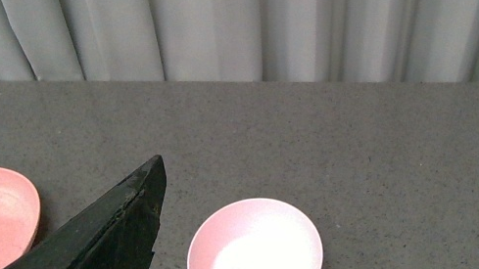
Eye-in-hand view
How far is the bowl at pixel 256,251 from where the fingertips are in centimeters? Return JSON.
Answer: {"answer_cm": 34.0}
